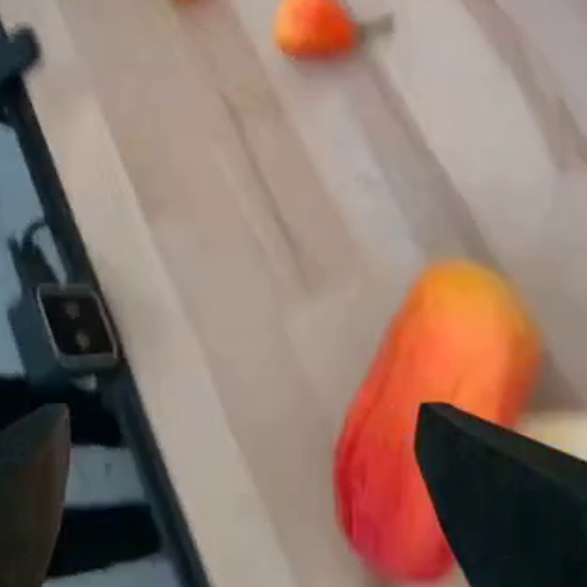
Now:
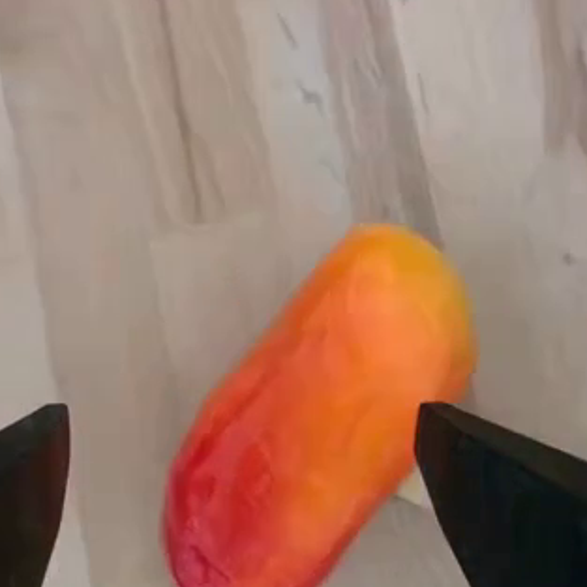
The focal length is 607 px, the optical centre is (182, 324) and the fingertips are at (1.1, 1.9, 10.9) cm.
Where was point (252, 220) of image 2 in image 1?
[353, 283]
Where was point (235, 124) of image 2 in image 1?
[320, 217]
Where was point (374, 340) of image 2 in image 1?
[450, 346]
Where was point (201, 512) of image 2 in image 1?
[361, 494]
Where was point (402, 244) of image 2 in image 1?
[457, 274]
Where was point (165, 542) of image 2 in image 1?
[343, 526]
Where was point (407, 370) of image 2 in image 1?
[480, 360]
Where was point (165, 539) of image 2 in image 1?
[342, 523]
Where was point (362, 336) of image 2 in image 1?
[441, 345]
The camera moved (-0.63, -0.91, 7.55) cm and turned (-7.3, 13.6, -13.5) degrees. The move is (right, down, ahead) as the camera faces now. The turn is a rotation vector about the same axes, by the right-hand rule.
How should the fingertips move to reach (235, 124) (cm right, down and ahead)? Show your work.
Same point in image 1: (320, 217)
Lens distortion: small
Corrected for the turn = (320, 217) rotated by (7.3, -13.6, 13.5) degrees = (207, 159)
Shift in y = 159 − 124 = 35 px
Pixels from centre = 159 − 324 = -165 px
Depth = (focal length × move down − pixels from centre × move ahead) / shift = (607 × (-0.91) − (-165) × 7.55) / 35 = (-552.37 − (-1245.75)) / 35 = 693.38 / 35 = 19.8 cm
Right of the camera = (x − centre x) × depth / focal length = (235 − 182) × 19.8 / 607 = 1.7 cm
Down from the camera = (y − centre y) × depth / focal length = (124 − 324) × 19.8 / 607 = -6.5 cm
From the fingertips = (right, down, depth) − fingertips = (1.7, -6.5, 19.8) − (1.1, 1.9, 10.9) = (0.6, -8.4, 8.9) cm
Would the fingertips close on that exact spot? no
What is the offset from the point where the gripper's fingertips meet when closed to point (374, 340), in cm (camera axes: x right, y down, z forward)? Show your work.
Same point in image 1: (450, 346)
Lens distortion: small
Corrected for the turn = (450, 346) rotated by (7.3, -13.6, 13.5) degrees = (290, 311)
Shift in x = 290 − 374 = -84 px
Pixels from centre = 290 − 182 = 108 px
Depth = (focal length × move right − pixels from centre × move ahead) / shift = (607 × (-0.63) − 108 × 7.55) / (-84) = (-382.41 − 815.4) / (-84) = -1197.81 / (-84) = 14.3 cm
Right of the camera = (x − centre x) × depth / focal length = (374 − 182) × 14.3 / 607 = 4.5 cm
Down from the camera = (y − centre y) × depth / focal length = (340 − 324) × 14.3 / 607 = 0.4 cm
From the fingertips = (right, down, depth) − fingertips = (4.5, 0.4, 14.3) − (1.1, 1.9, 10.9) = (3.4, -1.5, 3.4) cm
Would the fingertips close on that exact spot? no
